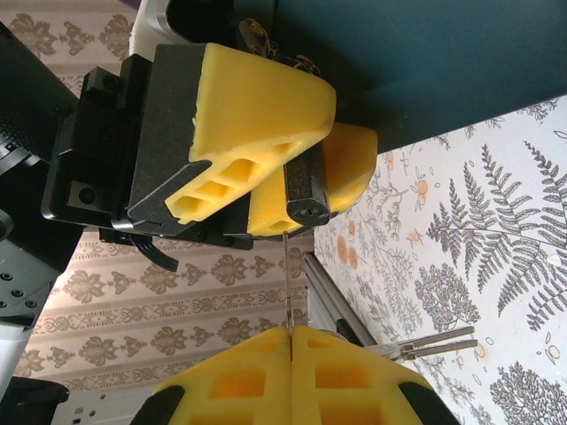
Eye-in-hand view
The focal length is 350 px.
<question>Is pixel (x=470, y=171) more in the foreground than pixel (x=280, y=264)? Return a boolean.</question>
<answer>True</answer>
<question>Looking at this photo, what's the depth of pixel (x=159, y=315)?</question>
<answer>68.8 centimetres</answer>
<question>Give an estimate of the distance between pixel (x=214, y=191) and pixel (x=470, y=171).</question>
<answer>18.0 centimetres</answer>
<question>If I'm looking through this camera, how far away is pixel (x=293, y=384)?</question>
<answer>6.3 centimetres</answer>
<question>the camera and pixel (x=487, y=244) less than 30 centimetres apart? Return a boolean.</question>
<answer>True</answer>
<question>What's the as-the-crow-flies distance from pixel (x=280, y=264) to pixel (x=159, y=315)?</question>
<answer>26.1 centimetres</answer>
